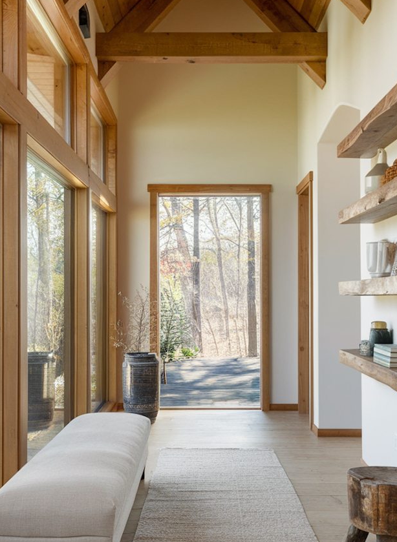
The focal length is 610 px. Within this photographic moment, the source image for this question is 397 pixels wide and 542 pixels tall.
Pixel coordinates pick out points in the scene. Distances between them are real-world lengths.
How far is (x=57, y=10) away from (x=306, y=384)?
4351 millimetres

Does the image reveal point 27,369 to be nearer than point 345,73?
Yes

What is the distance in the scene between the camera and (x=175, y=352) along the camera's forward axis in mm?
8578

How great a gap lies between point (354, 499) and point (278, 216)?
13.6 feet

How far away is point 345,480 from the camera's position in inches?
155

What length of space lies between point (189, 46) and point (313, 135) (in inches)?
54.7

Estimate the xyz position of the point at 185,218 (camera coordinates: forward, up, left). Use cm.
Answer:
(856, 74, 18)

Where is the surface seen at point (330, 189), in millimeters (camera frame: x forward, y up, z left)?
(5331, 715, -1159)

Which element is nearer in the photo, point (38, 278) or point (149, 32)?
point (38, 278)

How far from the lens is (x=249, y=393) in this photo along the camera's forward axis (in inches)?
309

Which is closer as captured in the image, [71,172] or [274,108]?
[71,172]

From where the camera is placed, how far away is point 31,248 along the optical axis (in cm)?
353

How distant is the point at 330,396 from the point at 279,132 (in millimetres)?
2877

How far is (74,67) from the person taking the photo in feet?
15.4

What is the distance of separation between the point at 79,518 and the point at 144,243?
4405mm

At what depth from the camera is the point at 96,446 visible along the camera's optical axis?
2.95m

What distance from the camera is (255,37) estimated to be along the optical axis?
516 cm

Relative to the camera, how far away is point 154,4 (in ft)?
18.7

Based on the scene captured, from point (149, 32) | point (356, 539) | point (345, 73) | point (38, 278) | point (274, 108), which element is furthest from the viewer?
point (274, 108)

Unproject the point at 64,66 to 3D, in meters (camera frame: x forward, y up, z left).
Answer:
(4.39, 1.48, 0.97)

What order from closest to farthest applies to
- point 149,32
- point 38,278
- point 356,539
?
point 356,539 → point 38,278 → point 149,32

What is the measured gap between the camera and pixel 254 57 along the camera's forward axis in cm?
520

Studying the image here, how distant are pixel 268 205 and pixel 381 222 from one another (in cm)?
281
